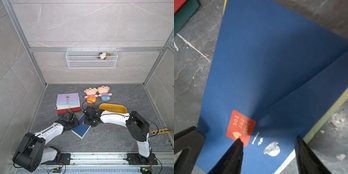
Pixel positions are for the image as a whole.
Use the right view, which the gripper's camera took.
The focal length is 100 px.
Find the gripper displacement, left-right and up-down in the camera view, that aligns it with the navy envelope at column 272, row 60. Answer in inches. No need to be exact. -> right 0 inches, up 3 inches
